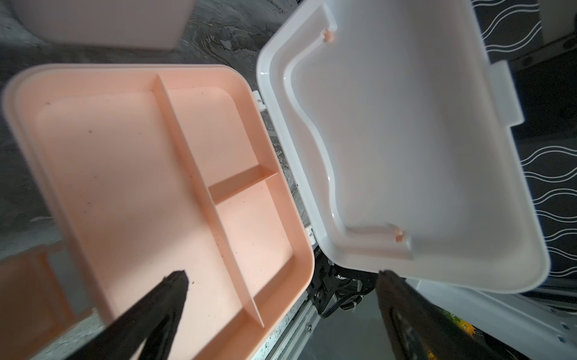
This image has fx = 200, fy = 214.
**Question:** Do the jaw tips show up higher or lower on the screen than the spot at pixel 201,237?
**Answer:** The jaw tips are lower in the picture.

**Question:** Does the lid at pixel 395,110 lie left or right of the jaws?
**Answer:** Right, judging by the image.

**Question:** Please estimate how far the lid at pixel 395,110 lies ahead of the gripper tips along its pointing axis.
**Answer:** Around 8.9 cm to go.

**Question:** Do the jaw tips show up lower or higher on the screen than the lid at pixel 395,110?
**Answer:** In the image, the jaw tips appear lower than the lid at pixel 395,110.

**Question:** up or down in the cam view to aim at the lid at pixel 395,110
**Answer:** Up, in the image.

